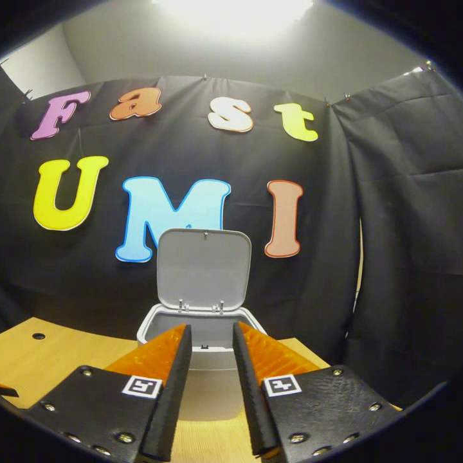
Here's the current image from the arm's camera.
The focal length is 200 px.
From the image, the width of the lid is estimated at 19 cm.
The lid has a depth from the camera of 41 cm.
